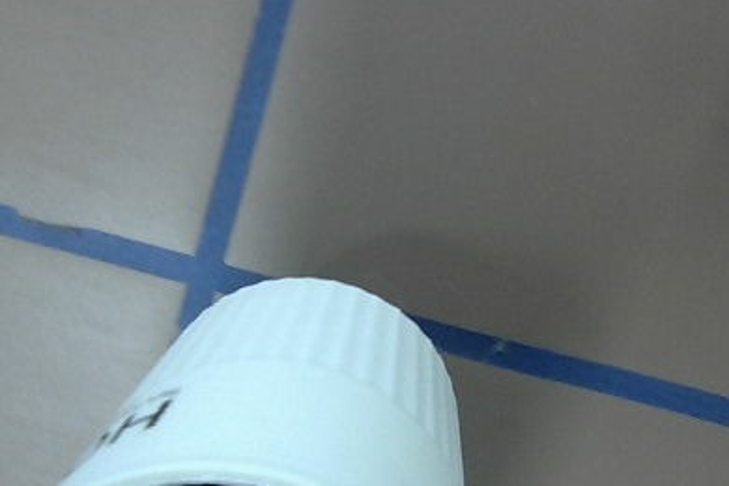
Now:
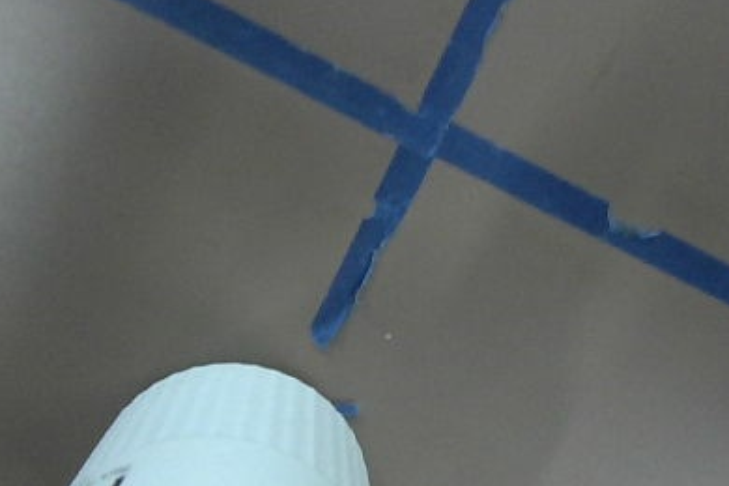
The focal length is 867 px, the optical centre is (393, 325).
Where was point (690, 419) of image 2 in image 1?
out of view
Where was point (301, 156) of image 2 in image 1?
out of view
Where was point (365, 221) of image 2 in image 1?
out of view
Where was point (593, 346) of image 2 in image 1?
out of view
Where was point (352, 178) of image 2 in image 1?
out of view
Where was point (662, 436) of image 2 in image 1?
out of view
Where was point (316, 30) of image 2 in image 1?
out of view
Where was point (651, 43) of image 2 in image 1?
out of view
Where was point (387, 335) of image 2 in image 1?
out of view
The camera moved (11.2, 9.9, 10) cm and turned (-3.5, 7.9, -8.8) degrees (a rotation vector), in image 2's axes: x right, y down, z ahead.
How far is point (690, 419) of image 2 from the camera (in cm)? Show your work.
Same point in image 1: out of view, so can't triangulate
Depth ≈ 25.7 cm
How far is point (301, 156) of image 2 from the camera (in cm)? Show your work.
Same point in image 1: out of view, so can't triangulate
Depth ≈ 22.6 cm
